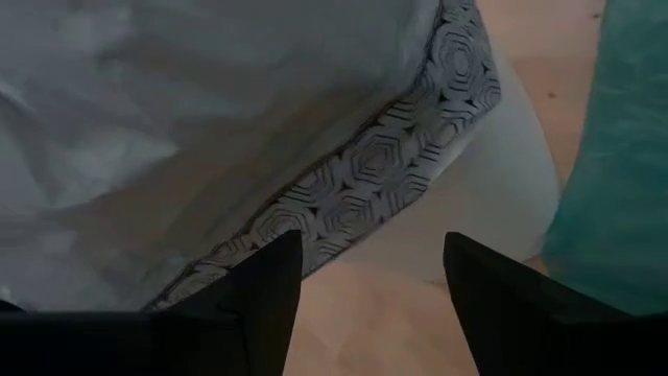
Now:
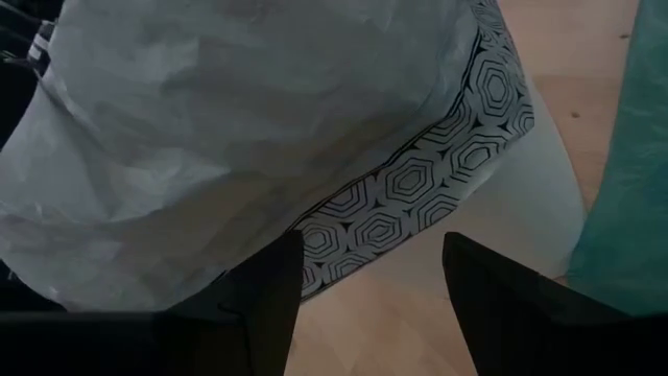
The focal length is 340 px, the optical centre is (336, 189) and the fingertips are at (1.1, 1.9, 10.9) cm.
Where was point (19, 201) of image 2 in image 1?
out of view
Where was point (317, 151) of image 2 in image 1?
[275, 131]
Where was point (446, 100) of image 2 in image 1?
[407, 73]
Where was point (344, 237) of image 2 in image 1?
[314, 224]
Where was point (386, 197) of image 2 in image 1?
[354, 179]
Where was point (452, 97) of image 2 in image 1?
[413, 70]
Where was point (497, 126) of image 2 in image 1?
[463, 101]
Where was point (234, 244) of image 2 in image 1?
[197, 233]
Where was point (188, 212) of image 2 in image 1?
[141, 198]
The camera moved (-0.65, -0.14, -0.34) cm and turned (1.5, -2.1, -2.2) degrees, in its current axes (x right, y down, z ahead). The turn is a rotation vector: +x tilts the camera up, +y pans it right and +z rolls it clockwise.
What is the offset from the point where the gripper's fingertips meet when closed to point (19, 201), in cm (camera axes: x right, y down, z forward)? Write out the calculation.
In image 1: out of view, so can't triangulate
Estimated depth ≈ 8.7 cm
Right of the camera = (x - centre x) · depth / focal length = (19 - 336) · 8.7 / 340 = -8.1 cm
Down from the camera = (y - centre y) · depth / focal length = (201 - 189) · 8.7 / 340 = 0.3 cm
From the fingertips = (right, down, depth) - fingertips = (-8.1, 0.3, 8.7) - (1.1, 1.9, 10.9) = (-9.2, -1.6, -2.2) cm
Is that point where the fingertips would close? no
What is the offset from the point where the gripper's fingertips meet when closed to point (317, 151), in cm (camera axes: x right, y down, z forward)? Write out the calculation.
In image 1: (275, 131)
Lens distortion: small
With the camera's turn undone = (275, 131) rotated by (-1.5, 2.1, 2.2) degrees = (290, 138)
Shift in x = 290 - 317 = -27 px
Pixels from centre = 290 - 336 = -46 px
Depth = (focal length · move right - pixels from centre · move ahead) / shift = (340 · (-0.65) - (-46) · (-0.34)) / (-27) = (-221 - 15.64) / (-27) = -236.64 / (-27) = 8.8 cm
Right of the camera = (x - centre x) · depth / focal length = (317 - 336) · 8.8 / 340 = -0.5 cm
Down from the camera = (y - centre y) · depth / focal length = (151 - 189) · 8.8 / 340 = -1.0 cm
From the fingertips = (right, down, depth) - fingertips = (-0.5, -1.0, 8.8) - (1.1, 1.9, 10.9) = (-1.6, -2.9, -2.1) cm
Is that point where the fingertips would close? no
